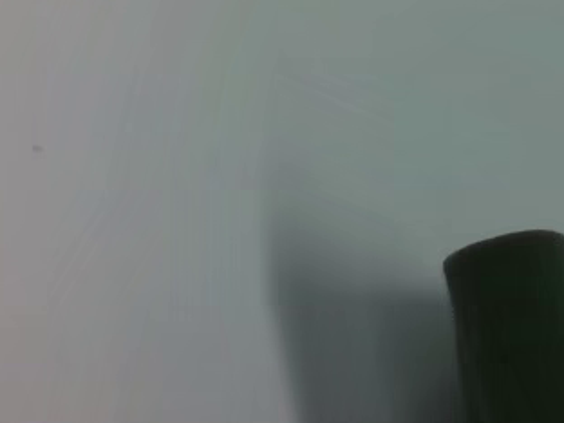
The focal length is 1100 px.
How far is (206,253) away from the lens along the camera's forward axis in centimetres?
20.5

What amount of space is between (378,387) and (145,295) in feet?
0.181

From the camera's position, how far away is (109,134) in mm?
200

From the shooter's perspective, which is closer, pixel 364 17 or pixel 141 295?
pixel 141 295

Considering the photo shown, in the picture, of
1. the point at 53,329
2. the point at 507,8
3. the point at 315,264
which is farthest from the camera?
the point at 507,8

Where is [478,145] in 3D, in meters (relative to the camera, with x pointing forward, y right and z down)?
(0.275, 0.049, -0.017)

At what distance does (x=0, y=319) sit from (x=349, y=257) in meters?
0.079

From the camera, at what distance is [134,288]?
7.57 inches

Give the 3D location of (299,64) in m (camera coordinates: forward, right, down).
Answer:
(0.241, 0.004, -0.032)

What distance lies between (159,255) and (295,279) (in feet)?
0.103

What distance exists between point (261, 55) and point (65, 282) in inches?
2.87

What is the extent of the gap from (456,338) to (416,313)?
1.0 cm

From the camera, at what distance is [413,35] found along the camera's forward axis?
0.272 metres

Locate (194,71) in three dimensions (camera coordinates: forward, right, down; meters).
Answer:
(0.219, -0.017, -0.028)

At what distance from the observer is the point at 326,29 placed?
251 millimetres

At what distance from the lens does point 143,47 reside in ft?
0.697

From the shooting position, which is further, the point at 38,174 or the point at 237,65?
the point at 237,65

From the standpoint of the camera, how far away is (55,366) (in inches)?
7.00

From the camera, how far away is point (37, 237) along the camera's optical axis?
18.4cm

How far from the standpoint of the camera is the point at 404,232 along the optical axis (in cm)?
24.4

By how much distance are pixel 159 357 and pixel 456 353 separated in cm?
7.6

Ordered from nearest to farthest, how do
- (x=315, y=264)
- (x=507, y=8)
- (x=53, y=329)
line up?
(x=53, y=329) < (x=315, y=264) < (x=507, y=8)

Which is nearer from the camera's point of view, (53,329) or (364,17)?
(53,329)
